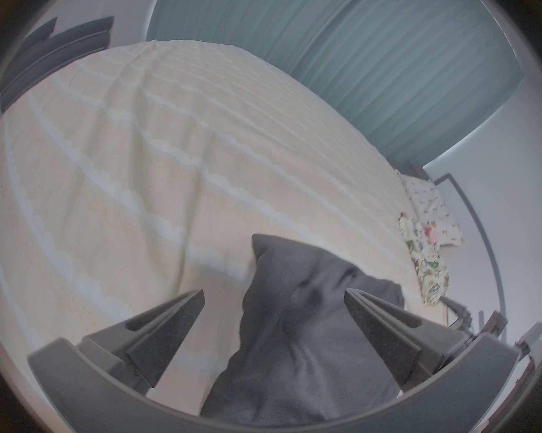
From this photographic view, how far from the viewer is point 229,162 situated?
7.02 inches

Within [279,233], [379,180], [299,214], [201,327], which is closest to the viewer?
[201,327]

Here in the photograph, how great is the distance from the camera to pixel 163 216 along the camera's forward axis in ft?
0.368

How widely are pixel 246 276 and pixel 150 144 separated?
0.565 feet

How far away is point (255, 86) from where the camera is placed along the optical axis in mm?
360

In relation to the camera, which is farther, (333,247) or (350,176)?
(350,176)

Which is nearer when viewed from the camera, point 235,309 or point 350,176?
point 235,309

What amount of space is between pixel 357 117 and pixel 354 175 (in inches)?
47.44

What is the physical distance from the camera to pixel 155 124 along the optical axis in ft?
0.473

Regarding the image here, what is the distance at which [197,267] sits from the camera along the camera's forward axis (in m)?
0.112

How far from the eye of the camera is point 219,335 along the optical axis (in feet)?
0.315

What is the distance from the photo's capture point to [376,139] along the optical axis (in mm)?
1227

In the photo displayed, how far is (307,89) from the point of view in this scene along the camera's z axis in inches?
30.72

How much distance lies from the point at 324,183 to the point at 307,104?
1.572ft

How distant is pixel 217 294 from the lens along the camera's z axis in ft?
0.363

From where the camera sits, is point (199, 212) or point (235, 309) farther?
point (199, 212)

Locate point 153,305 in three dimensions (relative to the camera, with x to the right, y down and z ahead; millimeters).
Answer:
(-82, 61, 81)

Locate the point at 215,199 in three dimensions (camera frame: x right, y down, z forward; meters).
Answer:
(-0.055, -0.017, 0.147)

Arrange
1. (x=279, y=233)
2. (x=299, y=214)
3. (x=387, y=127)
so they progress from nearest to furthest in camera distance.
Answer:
(x=279, y=233), (x=299, y=214), (x=387, y=127)

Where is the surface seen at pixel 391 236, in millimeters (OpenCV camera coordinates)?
(339, 54, 359)

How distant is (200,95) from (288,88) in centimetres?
51.5

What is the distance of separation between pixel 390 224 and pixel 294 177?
1.238 feet

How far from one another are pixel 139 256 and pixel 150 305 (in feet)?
0.118
